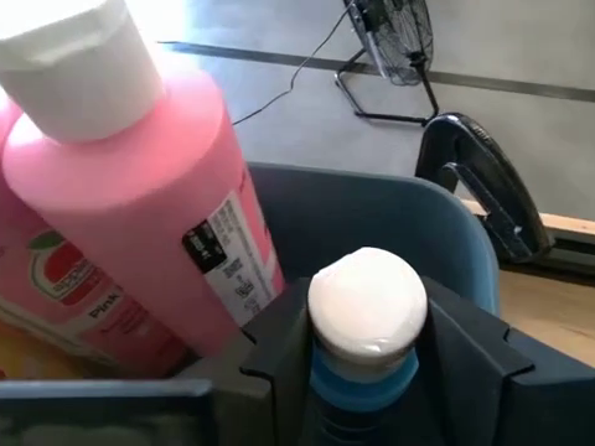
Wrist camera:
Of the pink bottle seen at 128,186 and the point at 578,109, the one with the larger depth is the point at 578,109.
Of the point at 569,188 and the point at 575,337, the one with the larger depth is the point at 569,188.
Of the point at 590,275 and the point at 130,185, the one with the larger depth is the point at 590,275.
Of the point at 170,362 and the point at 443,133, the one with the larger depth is the point at 443,133.
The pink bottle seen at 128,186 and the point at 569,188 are 1.46m apart.
